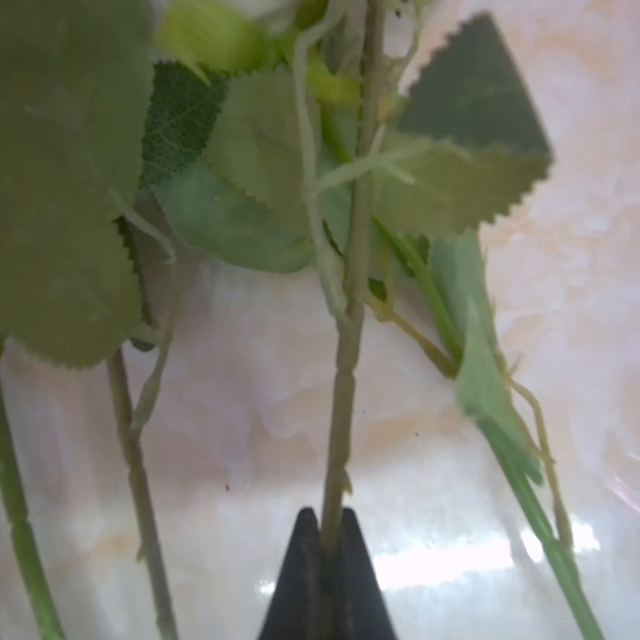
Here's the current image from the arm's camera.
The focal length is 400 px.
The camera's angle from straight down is 4°.
